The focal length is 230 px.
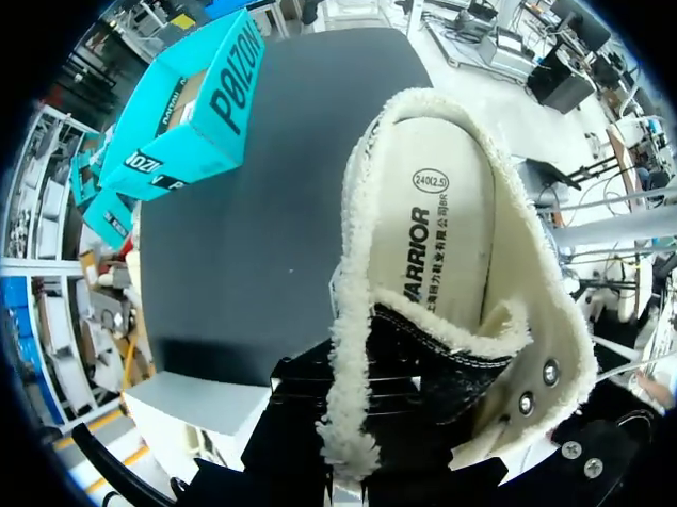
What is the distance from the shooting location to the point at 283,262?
332mm

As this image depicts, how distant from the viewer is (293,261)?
0.330 metres

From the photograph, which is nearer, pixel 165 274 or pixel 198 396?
pixel 198 396

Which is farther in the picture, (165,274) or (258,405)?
(165,274)

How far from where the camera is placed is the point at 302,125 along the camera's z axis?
0.345 meters

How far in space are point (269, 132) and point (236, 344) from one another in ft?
1.229

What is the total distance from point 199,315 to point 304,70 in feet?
1.737

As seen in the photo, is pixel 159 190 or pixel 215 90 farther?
pixel 159 190

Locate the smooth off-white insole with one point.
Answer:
(445, 210)

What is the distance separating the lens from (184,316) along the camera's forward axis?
34.6 cm

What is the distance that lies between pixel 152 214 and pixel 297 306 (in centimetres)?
39.3

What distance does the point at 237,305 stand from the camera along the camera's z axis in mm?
335

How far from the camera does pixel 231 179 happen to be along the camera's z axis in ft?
1.154

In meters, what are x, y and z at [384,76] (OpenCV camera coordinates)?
(0.088, -0.354, 0.339)

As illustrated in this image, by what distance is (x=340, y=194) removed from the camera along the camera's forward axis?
0.329 metres

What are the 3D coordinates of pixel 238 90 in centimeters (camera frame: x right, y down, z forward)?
(-18.0, -29.3, 29.4)

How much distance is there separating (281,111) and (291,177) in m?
0.149

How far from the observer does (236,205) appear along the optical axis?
13.66 inches
